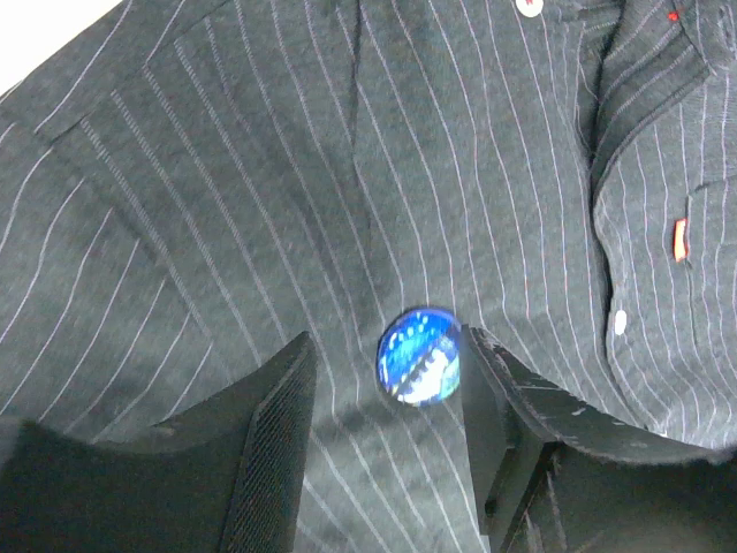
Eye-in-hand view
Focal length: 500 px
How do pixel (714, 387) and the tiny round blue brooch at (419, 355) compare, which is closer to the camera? The tiny round blue brooch at (419, 355).
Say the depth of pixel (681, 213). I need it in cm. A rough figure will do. Somewhere near 26 centimetres.
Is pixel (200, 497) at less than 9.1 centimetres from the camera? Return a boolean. true
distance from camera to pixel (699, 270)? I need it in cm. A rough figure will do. About 27 centimetres.
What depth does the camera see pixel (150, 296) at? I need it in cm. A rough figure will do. Somewhere near 18 centimetres.
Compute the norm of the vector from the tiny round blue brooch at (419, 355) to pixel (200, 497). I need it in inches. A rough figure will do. Approximately 6 inches.
